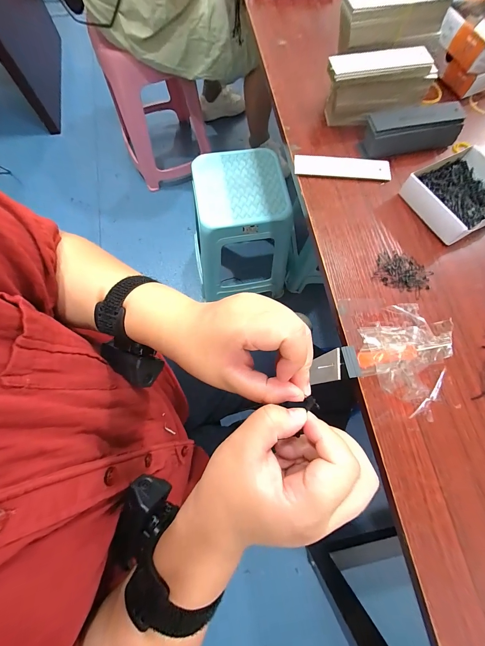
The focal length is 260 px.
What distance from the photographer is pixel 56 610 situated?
14.2 cm

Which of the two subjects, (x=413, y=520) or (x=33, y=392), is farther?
(x=413, y=520)

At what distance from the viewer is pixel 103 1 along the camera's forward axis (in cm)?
68.0

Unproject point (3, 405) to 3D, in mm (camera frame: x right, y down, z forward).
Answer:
(-136, 47, 148)

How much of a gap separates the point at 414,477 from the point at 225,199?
0.669 metres

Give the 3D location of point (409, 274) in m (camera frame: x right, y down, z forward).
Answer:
(0.198, -0.058, 0.307)

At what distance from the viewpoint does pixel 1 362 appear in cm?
15.8

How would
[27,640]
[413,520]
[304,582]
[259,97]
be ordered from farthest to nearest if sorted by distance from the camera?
1. [304,582]
2. [259,97]
3. [413,520]
4. [27,640]

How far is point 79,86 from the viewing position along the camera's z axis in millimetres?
1431

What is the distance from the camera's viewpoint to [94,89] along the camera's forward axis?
4.700ft

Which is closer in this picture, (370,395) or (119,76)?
(370,395)

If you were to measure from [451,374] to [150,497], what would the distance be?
31.7cm

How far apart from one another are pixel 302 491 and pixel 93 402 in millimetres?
168

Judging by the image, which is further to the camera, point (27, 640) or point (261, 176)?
point (261, 176)

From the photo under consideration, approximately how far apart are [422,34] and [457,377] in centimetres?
42.6

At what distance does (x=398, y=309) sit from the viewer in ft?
0.962

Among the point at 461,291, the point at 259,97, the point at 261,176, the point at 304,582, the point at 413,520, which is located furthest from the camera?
the point at 304,582

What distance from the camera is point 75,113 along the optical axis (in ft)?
4.545

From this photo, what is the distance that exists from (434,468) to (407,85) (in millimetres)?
463

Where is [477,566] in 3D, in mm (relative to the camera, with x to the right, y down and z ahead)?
(202, 210, 223)

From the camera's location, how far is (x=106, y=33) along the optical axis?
757 mm

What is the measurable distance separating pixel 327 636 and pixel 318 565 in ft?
3.525

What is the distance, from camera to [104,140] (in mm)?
1383
